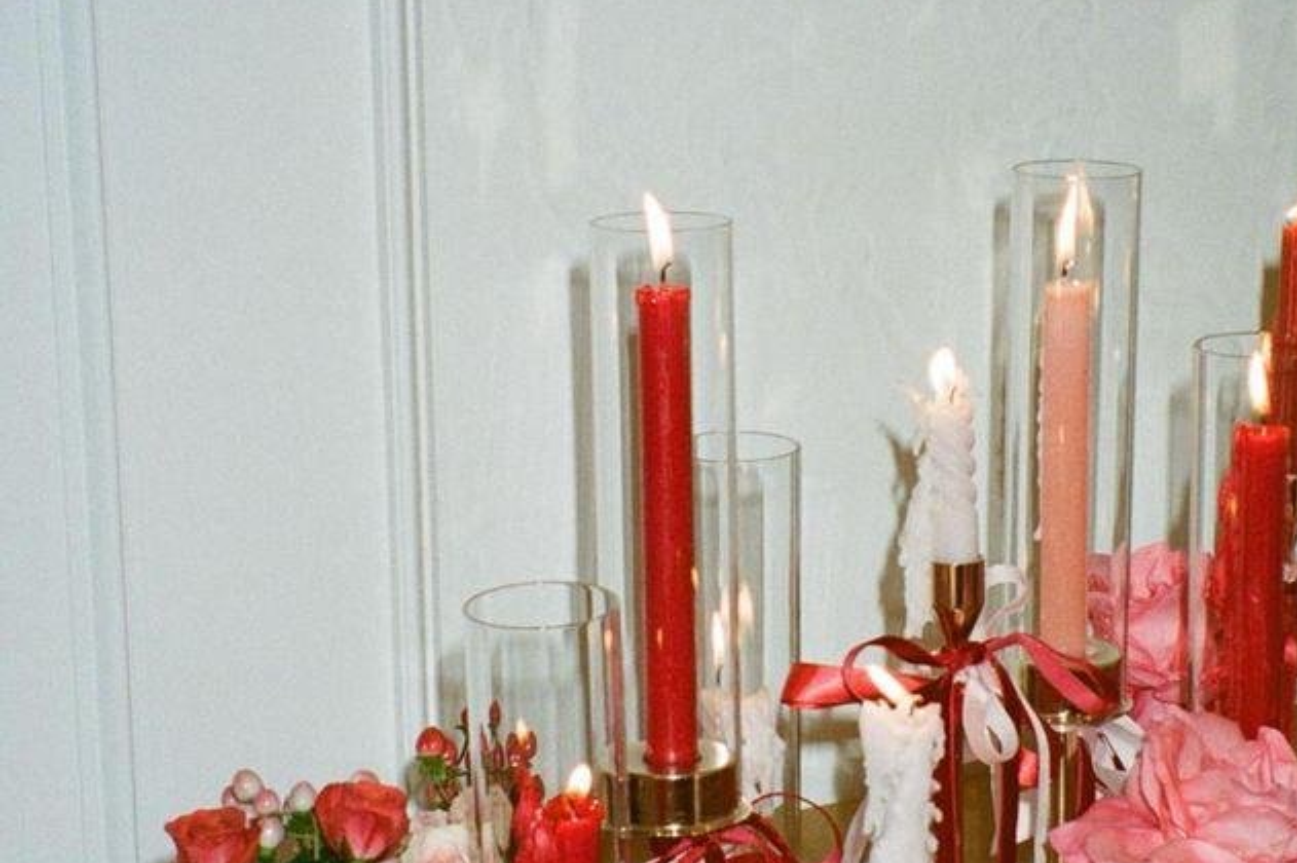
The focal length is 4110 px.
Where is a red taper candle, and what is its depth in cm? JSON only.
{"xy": [669, 512], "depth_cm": 156.6}
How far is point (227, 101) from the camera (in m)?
2.040
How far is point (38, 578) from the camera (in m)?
2.094
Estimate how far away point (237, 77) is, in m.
2.039
